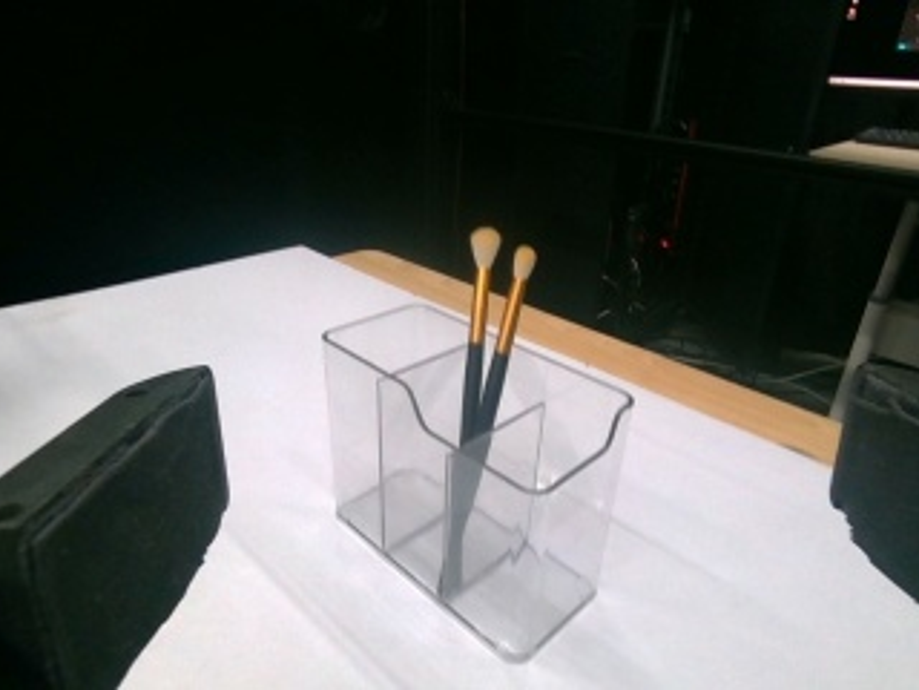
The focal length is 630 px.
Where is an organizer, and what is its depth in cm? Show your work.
Position in the image: (544, 458)
Edges: (331, 423), (605, 542)
Apparent size = √((605 − 331)² + (542 − 423)²) = 299 px
Real size ≈ 13.3 cm
Depth = focal length × real size / apparent size = 630 × 13.3 / 299 = 28.0 cm
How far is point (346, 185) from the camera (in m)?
1.53
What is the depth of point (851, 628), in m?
0.27
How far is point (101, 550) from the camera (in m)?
0.06
